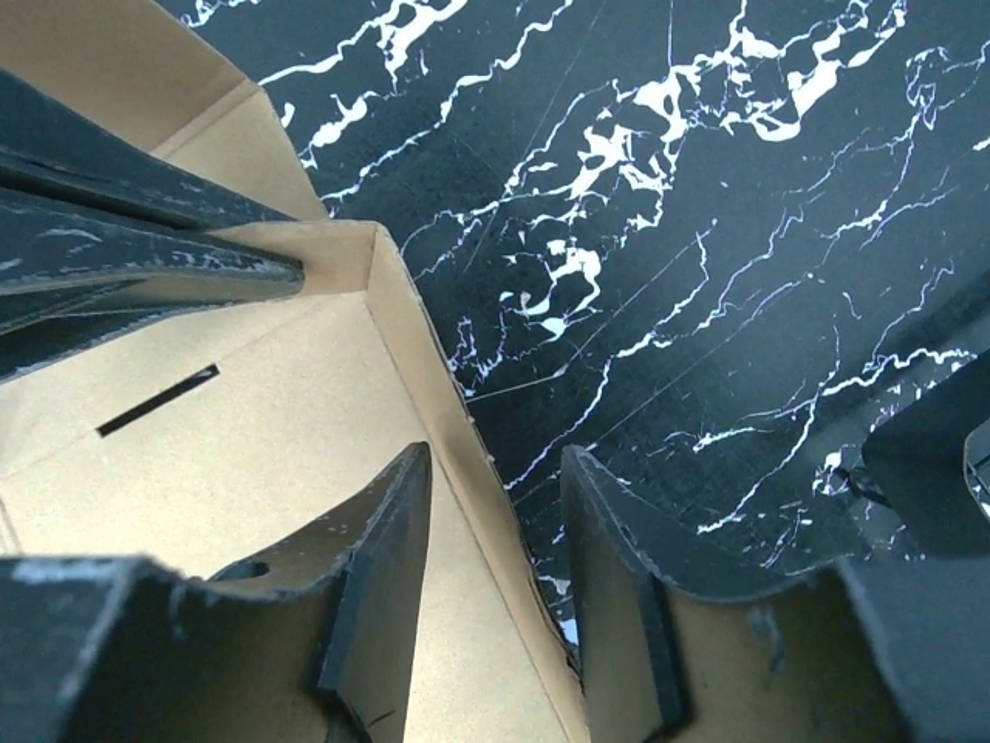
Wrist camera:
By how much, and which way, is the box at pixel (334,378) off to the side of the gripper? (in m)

0.047 left

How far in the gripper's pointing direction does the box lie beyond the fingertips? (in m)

0.035

